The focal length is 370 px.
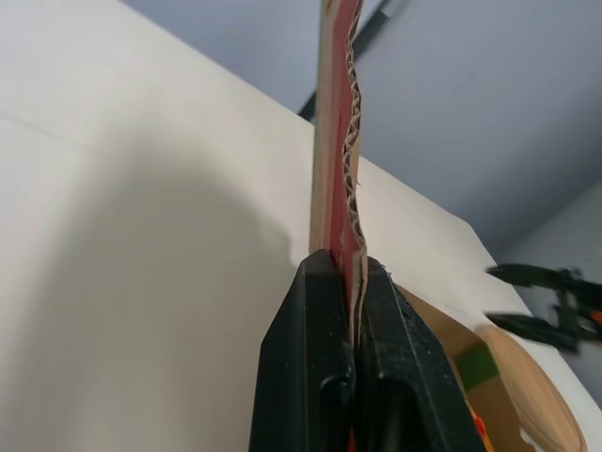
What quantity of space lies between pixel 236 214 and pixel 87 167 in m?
0.135

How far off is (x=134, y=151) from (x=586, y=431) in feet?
2.521

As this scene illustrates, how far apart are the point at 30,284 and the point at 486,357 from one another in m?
0.391

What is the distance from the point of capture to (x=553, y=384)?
1.898ft

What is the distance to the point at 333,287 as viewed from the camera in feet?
0.238

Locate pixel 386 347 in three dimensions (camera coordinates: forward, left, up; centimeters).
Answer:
(6.0, -1.4, -2.0)

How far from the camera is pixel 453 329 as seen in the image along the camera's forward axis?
0.382 metres

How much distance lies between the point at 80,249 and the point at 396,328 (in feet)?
0.764

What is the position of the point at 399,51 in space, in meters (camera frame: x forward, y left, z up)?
(0.847, -0.225, 0.402)

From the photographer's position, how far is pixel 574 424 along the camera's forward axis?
53.1cm

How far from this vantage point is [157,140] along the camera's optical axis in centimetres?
37.2

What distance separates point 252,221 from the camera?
14.81 inches

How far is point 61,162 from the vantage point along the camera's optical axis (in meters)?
0.276

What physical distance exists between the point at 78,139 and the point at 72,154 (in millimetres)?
22

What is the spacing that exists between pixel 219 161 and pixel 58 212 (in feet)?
0.643

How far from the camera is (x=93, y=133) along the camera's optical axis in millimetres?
322

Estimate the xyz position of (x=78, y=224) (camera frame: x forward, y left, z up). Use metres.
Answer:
(0.248, 0.150, 0.001)

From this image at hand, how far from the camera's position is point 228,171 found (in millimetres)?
412
